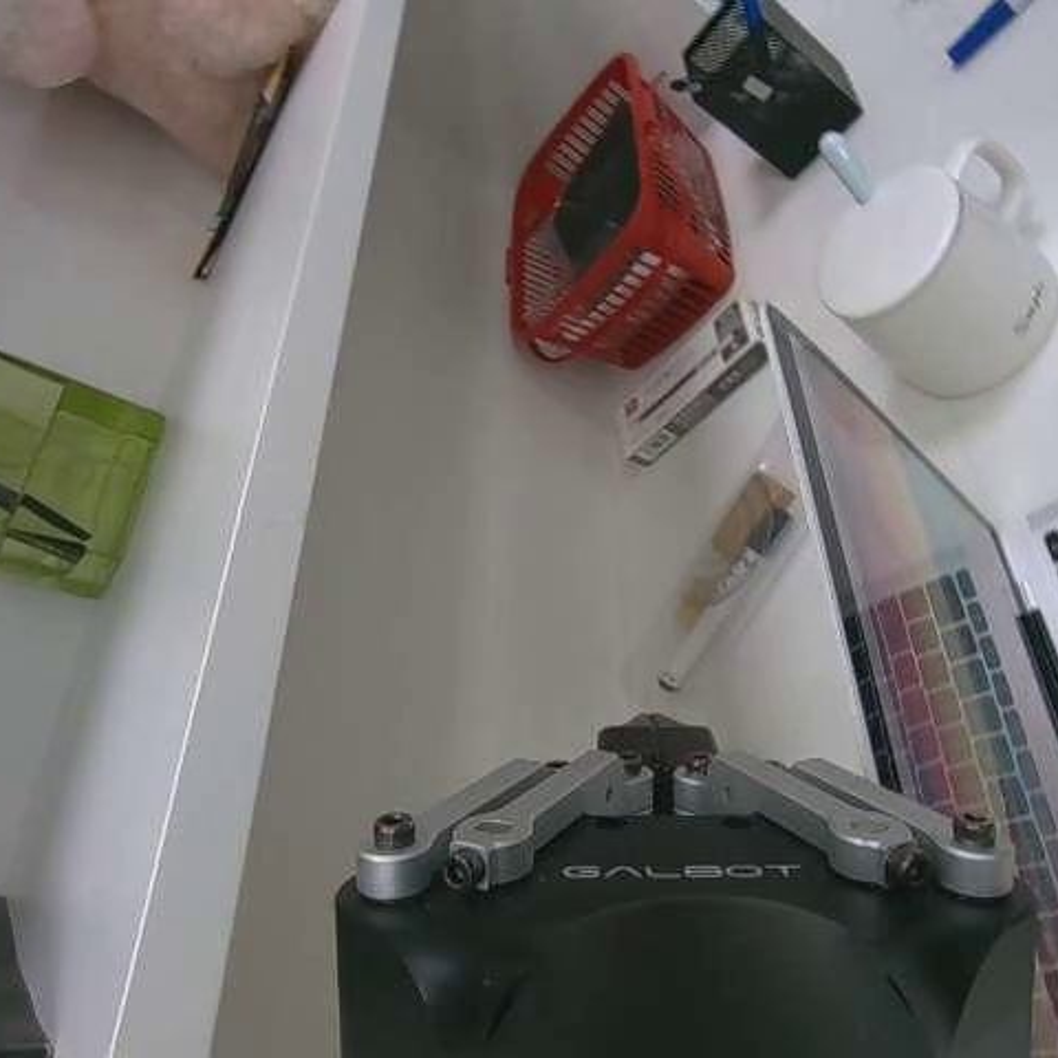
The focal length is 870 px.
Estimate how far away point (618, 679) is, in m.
0.580
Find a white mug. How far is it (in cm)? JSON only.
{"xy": [931, 270], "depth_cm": 37.1}
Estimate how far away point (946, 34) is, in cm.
55.5
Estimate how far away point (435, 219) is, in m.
0.703
